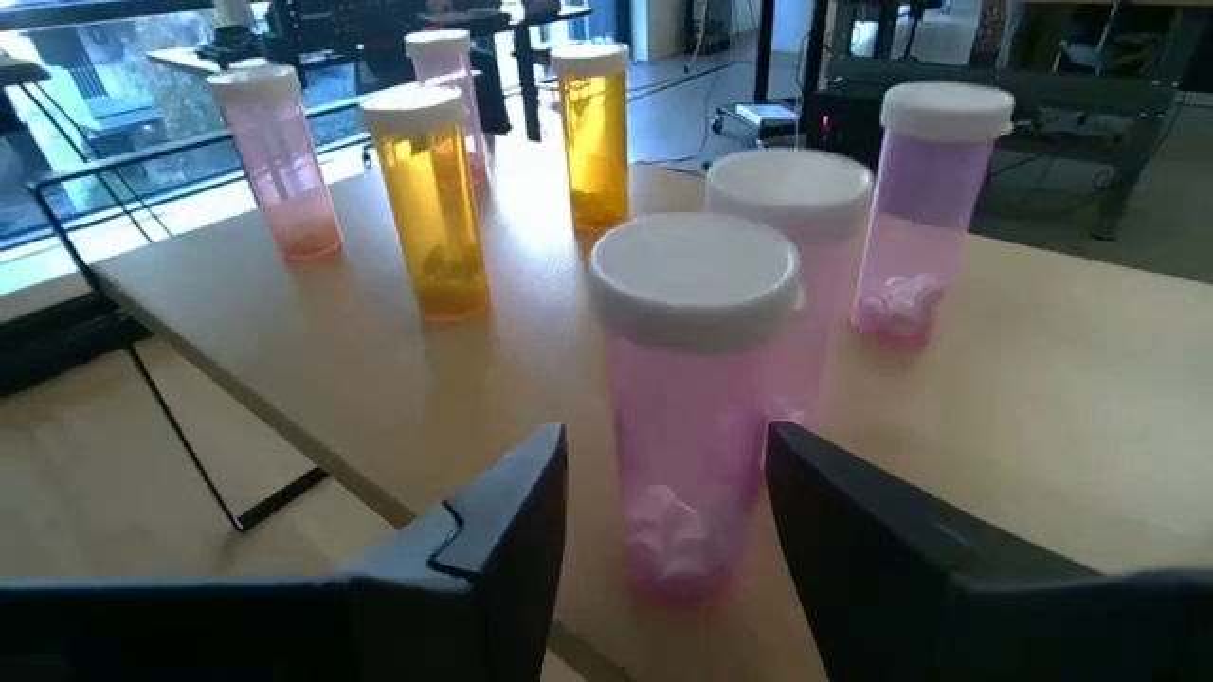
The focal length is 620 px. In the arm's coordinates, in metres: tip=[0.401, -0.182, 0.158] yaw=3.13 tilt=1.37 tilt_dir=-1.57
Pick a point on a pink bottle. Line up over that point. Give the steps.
Pink bottle: pixel (692, 398)
Spot straight below the gripper: (678, 446)
Gap right in the image ≈ 0.001 m
Gap up in the image ≈ -0.019 m, ignoring height (the point only appears above the landing spot because of the viewpoint)
Image right, in the arm's axes = (cos(yaw), sin(yaw)) = (cos(3.13), sin(3.13)) = (-1.000, 0.012)
Image up, in the arm's axes = (-sin(yaw), cos(yaw)) = (-0.012, -1.000)
Move = gap right * image right + gap up * image up = 0.001 * (-1.000, 0.012) + (-0.019) * (-0.012, -1.000) = (-0.001, 0.019) m
Goal = tip + move = (0.401, -0.182) + (-0.001, 0.019) = (0.400, -0.163) m
Distance to move = sqrt((-0.001)^2 + 0.019^2) = 0.019 m
Lined up to begin with (within 0.02 m)? 0.019 < 0.02, so yes
